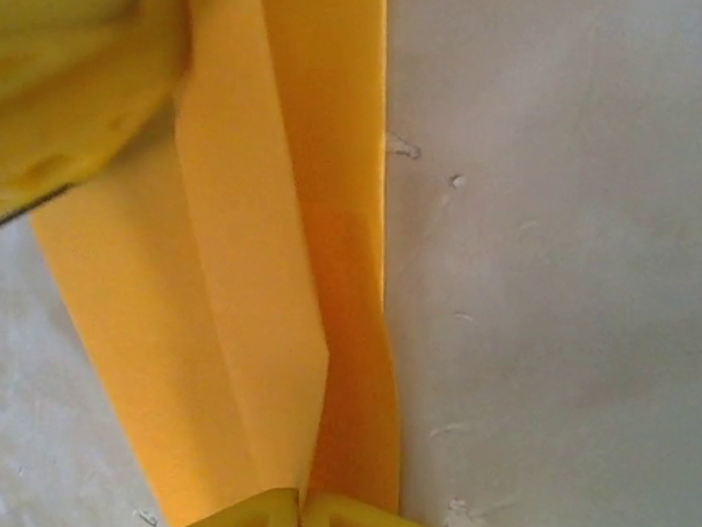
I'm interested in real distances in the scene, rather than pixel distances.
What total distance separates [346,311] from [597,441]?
3.6 cm

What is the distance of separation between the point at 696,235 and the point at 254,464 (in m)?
0.071

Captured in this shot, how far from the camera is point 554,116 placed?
7.7 cm

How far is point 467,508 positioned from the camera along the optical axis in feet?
0.271

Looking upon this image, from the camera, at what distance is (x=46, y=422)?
0.143 meters

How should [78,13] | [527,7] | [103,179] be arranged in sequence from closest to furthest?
[78,13] < [527,7] < [103,179]

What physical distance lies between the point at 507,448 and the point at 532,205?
0.097 feet

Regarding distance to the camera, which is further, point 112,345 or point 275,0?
point 112,345

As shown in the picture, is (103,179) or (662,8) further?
(103,179)

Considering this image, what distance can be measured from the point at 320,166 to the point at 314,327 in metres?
0.023

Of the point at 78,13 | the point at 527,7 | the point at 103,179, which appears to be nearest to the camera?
the point at 78,13

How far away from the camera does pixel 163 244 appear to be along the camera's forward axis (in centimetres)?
11.5

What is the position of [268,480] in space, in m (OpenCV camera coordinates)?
(-0.013, 0.035, 0.100)

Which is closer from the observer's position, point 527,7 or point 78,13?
point 78,13

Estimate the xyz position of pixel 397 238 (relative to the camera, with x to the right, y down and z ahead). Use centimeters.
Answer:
(0.6, -0.3, 8.9)

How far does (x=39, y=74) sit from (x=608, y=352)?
66 mm

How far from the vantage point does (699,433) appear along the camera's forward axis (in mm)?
68

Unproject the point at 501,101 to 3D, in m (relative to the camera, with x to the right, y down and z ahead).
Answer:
(0.018, -0.020, 0.081)

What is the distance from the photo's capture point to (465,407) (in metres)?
0.083

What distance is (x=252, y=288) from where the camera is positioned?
101 mm

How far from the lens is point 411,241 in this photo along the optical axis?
88 millimetres

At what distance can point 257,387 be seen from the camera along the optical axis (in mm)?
101
